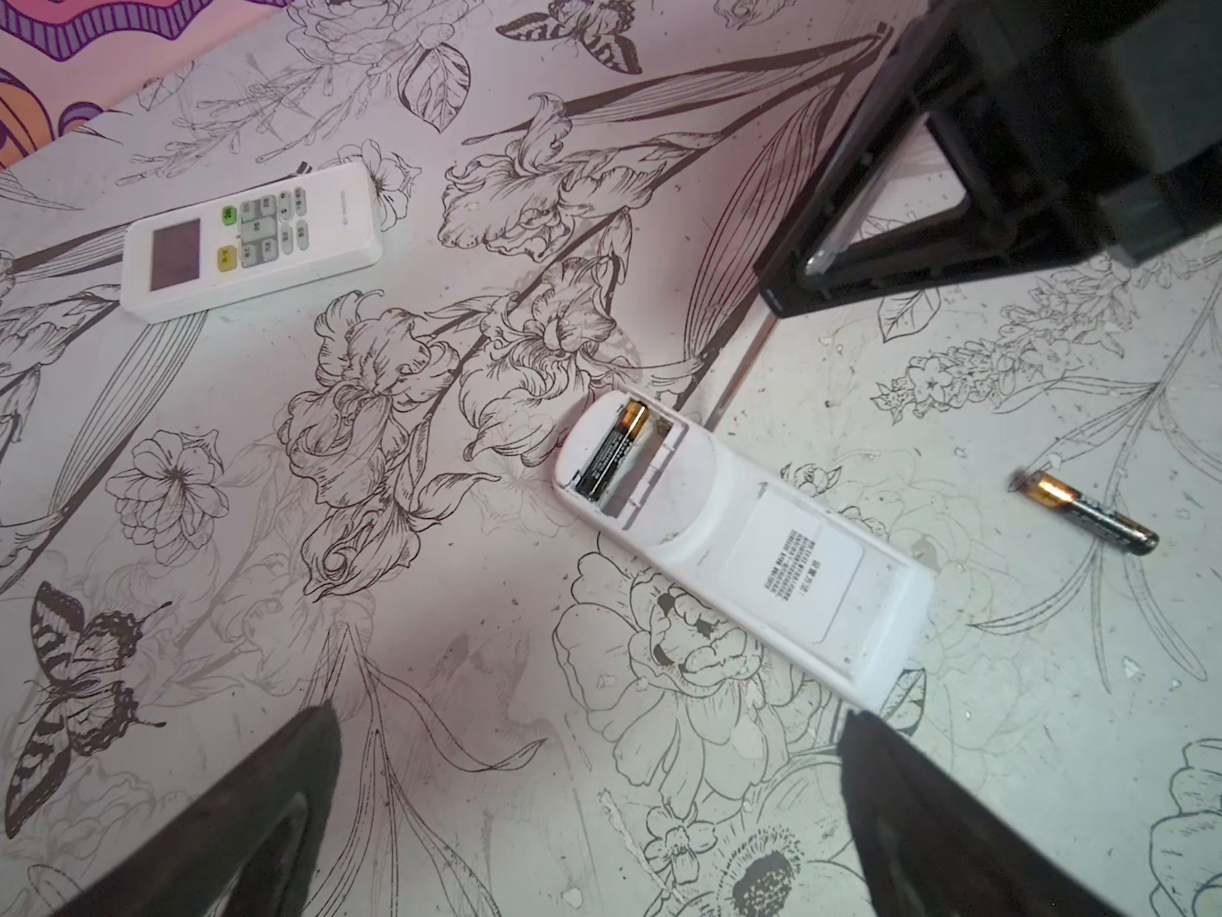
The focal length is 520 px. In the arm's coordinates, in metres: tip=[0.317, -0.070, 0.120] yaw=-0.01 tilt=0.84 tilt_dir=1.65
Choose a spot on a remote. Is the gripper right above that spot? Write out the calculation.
Remote: at (741, 547)
Where the gripper would land: (607, 701)
Gap right in the picture ≈ 0.053 m
Gap up in the picture ≈ 0.051 m
Picture right, in the arm's axes = (cos(yaw), sin(yaw)) = (cos(-0.01), sin(-0.01)) = (1.000, -0.010)
Picture up, in the arm's axes = (-sin(yaw), cos(yaw)) = (0.010, 1.000)
Move = gap right · picture right + gap up · picture up = 0.053 · (1.000, -0.010) + 0.051 · (0.010, 1.000) = (0.054, 0.050) m
Goal = tip + move = (0.317, -0.070) + (0.054, 0.050) = (0.371, -0.020) m
Distance to move = √(0.054² + 0.050²) = 0.074 m
Lined up (within 0.02 m)? 0.074 ≥ 0.02, so no
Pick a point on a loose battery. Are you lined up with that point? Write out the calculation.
Loose battery: at (1085, 513)
Where the gripper would land: (607, 701)
Gap right in the picture ≈ 0.186 m
Gap up in the picture ≈ 0.061 m
Picture right, in the arm's axes = (cos(yaw), sin(yaw)) = (cos(-0.01), sin(-0.01)) = (1.000, -0.010)
Picture up, in the arm's axes = (-sin(yaw), cos(yaw)) = (0.010, 1.000)
Move = gap right · picture right + gap up · picture up = 0.186 · (1.000, -0.010) + 0.061 · (0.010, 1.000) = (0.187, 0.059) m
Goal = tip + move = (0.317, -0.070) + (0.187, 0.059) = (0.504, -0.011) m
Distance to move = √(0.187² + 0.059²) = 0.196 m
Lined up (within 0.02 m)? 0.196 ≥ 0.02, so no
